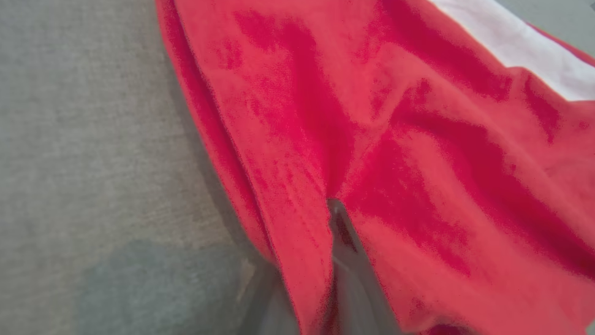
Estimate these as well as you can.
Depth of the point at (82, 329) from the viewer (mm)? 71 mm, roughly.
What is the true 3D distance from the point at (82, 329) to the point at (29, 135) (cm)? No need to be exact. 5 cm or so.
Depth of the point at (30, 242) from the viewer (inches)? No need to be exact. That's 3 in.
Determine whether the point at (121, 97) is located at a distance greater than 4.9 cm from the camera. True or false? True.
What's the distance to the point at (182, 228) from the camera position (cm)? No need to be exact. Roughly 9 cm from the viewpoint.
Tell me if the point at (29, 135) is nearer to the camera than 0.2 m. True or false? True.
